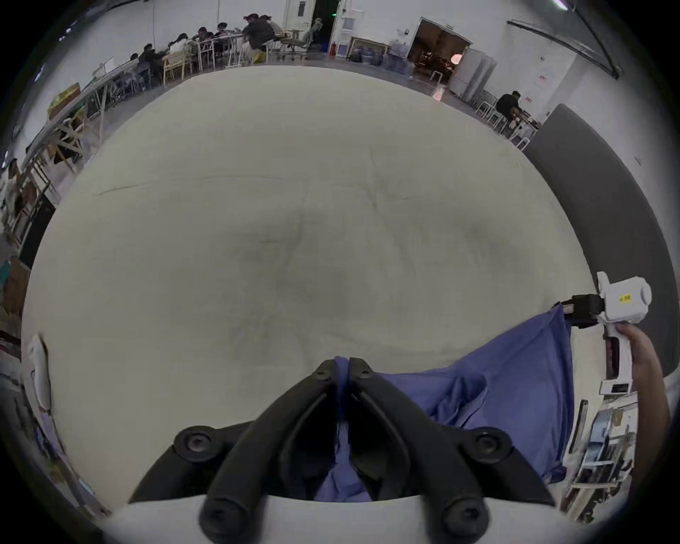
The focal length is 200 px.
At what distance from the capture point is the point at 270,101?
13.90 inches

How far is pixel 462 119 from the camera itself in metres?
0.596
